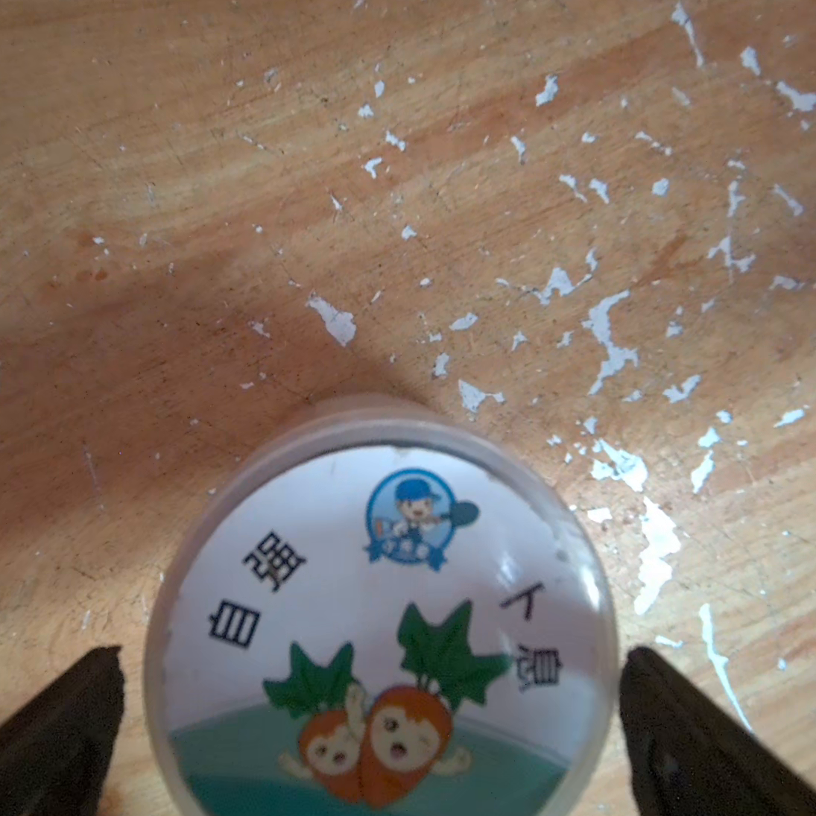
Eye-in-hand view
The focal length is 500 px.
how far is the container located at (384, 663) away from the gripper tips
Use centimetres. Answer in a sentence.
Measured from the fingertips, the container located at (384, 663) is 1.2 centimetres away.
